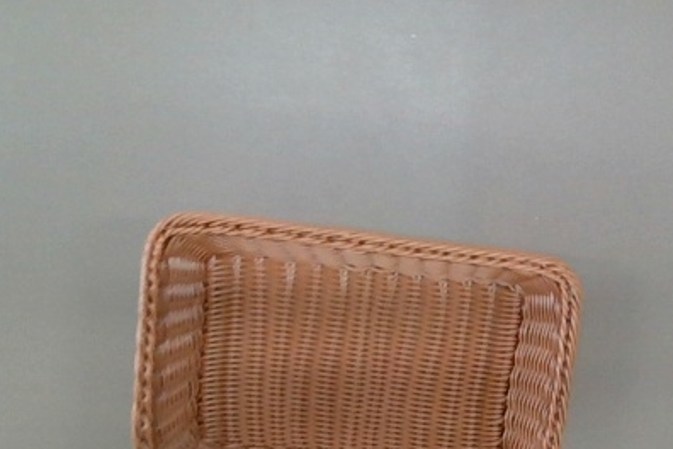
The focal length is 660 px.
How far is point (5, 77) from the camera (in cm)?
53.6
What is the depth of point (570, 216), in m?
0.57
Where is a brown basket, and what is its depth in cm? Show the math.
Pixel: (362, 380)
Endpoints: (138, 354), (565, 405)
Size in pixels = sqrt((565 - 138)^2 + (405 - 354)^2) = 430 px
Physical size ≈ 34.2 cm
Distance from the camera = focal length * physical size / size in pixels = 660 * 34.2 / 430 = 52.5 cm
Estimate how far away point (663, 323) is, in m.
0.59
